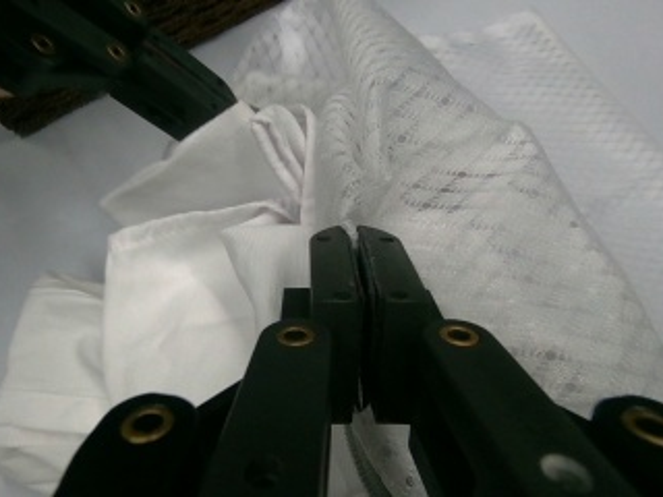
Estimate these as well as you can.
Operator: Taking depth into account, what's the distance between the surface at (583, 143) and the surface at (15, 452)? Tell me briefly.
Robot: Around 305 mm, point to point.
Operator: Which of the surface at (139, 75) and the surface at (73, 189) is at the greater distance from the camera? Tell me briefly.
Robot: The surface at (73, 189), it's more distant.
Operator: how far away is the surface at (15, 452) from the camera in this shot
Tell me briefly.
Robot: Somewhere near 162 mm.
